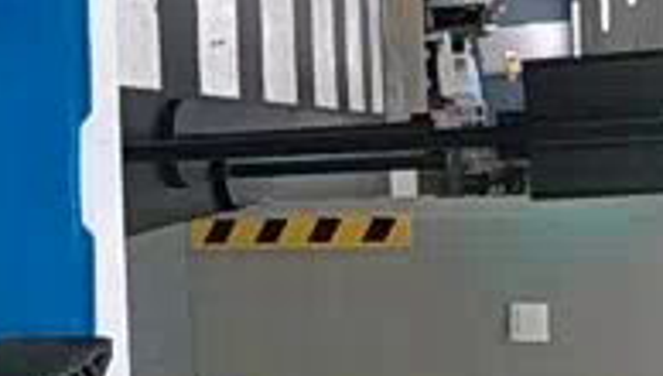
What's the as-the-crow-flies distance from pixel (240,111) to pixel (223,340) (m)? about 1.03 m
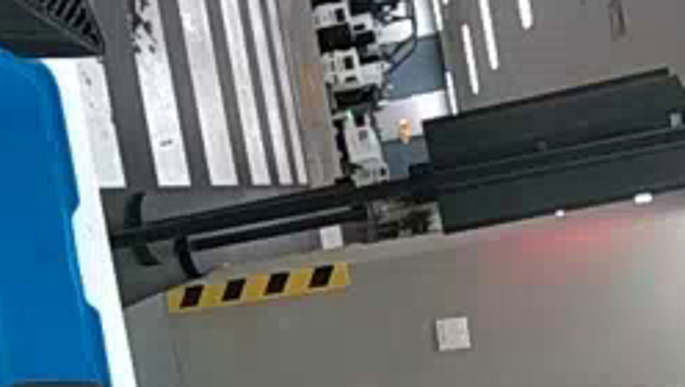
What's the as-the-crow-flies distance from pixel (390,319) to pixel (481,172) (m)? about 0.98 m
